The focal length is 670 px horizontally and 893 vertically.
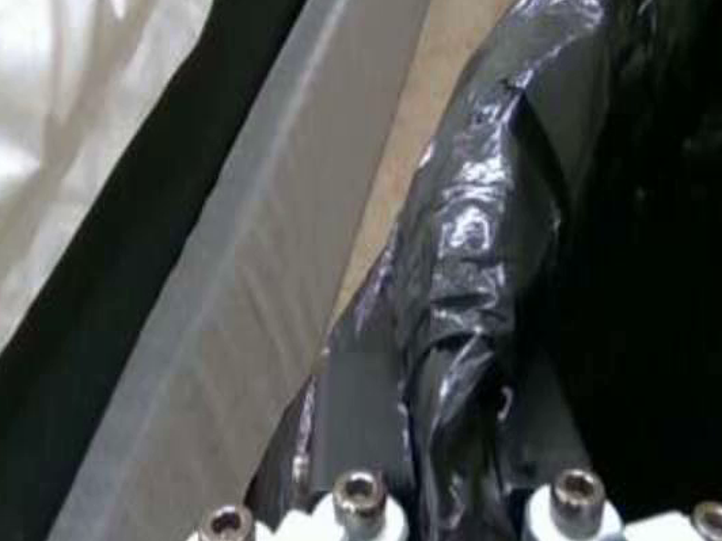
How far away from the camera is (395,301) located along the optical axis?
12.3 centimetres

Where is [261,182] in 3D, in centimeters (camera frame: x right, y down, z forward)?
(-9.2, -6.0, 61.2)

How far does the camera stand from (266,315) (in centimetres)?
60.6

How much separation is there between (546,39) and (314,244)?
57.5 cm

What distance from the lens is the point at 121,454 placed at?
441 millimetres

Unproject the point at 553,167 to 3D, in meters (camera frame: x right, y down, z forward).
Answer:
(0.036, -0.014, 0.124)

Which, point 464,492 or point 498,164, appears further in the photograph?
point 498,164

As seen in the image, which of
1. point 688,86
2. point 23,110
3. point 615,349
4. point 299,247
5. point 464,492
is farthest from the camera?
point 299,247

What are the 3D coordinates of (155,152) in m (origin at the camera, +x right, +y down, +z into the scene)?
(-0.161, -0.069, 0.524)

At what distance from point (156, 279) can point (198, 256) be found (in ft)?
0.140

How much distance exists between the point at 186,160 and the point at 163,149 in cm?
3.1

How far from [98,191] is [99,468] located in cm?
13.7

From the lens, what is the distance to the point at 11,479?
38.2 centimetres

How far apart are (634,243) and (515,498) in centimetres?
9.3

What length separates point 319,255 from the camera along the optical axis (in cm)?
70.9

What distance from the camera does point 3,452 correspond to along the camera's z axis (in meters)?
0.377

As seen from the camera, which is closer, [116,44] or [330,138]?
[116,44]

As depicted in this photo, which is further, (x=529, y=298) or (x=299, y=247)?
(x=299, y=247)

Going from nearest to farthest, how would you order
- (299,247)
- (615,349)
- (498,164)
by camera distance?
(498,164), (615,349), (299,247)

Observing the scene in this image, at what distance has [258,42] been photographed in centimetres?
68.8

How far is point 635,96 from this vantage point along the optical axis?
0.144m

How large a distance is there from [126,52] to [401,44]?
1.910ft

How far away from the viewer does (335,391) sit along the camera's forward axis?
11.2cm
